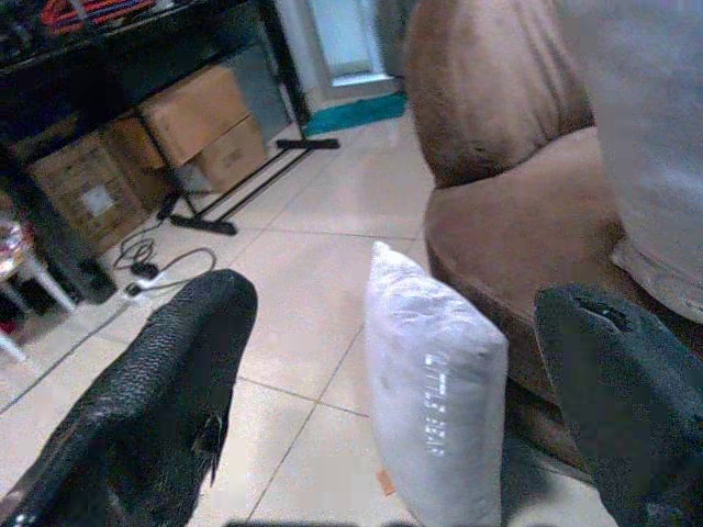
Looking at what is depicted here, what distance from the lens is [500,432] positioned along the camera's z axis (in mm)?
552

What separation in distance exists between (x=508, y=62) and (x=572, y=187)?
21.2 cm

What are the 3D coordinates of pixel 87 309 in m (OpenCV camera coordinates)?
(-0.852, 0.144, 1.405)

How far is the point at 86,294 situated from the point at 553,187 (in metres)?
1.381

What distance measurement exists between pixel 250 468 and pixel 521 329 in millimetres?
586

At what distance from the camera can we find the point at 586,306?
0.271 feet

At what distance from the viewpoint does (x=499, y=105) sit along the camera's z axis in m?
0.653

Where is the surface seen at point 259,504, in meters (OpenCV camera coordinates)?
(-0.172, 0.418, 0.777)

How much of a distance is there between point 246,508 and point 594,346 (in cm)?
84.3

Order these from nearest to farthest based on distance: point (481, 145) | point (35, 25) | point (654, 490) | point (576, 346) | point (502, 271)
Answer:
point (654, 490)
point (576, 346)
point (502, 271)
point (481, 145)
point (35, 25)

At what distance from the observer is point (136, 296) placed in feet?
4.453

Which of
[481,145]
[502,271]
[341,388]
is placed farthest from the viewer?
[341,388]

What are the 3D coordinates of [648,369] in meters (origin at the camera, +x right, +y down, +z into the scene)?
(0.042, 0.016, 0.066)

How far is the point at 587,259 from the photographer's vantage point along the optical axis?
1.593 ft

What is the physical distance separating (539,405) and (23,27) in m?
1.717

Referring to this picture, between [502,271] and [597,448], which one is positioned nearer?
[597,448]

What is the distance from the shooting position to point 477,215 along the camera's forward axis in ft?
2.033

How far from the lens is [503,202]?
2.013 feet

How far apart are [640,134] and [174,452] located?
361 mm

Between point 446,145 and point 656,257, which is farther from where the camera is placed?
point 446,145

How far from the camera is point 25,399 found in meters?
1.150

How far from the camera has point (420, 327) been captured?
0.501 meters

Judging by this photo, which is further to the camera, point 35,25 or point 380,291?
point 35,25
